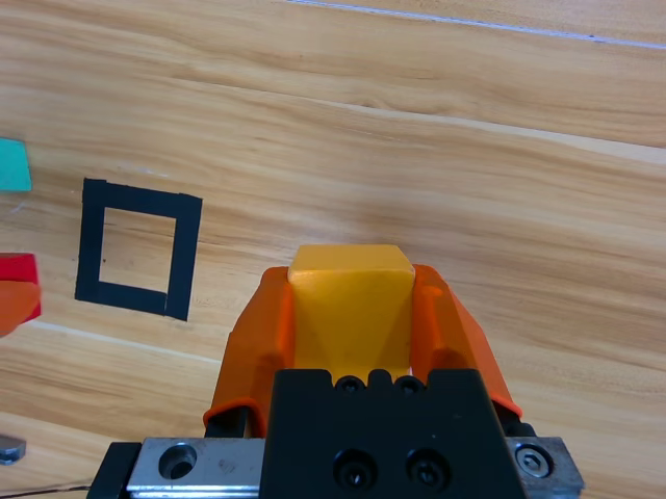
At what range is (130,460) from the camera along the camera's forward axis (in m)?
0.077

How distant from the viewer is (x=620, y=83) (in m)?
0.279

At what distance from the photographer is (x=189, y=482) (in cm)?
7.2

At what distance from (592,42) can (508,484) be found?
322 millimetres

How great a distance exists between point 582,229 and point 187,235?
11.83 inches

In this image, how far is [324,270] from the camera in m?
0.132

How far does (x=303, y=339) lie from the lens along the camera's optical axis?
0.140 meters

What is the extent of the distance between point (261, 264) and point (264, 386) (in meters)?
0.234

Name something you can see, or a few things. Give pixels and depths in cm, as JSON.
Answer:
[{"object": "yellow cube", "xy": [350, 308], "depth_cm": 13.6}, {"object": "green cube", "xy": [14, 164], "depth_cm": 32.2}, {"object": "wooden counter", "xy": [468, 188], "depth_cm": 30.0}, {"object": "black tape square", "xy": [138, 251], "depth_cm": 33.4}, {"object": "red cube", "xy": [16, 269], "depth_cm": 23.8}]

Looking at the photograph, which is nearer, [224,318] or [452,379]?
[452,379]

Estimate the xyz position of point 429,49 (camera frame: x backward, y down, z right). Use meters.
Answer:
(-0.290, -0.150, 0.069)

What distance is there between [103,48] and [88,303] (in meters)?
0.207

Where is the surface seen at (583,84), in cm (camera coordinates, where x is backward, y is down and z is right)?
(-28.2, -12.1, 17.5)

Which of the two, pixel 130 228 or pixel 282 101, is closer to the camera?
pixel 282 101

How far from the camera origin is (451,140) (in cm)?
29.7

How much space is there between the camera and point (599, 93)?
0.282 metres

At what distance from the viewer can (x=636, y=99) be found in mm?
280

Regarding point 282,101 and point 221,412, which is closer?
point 221,412
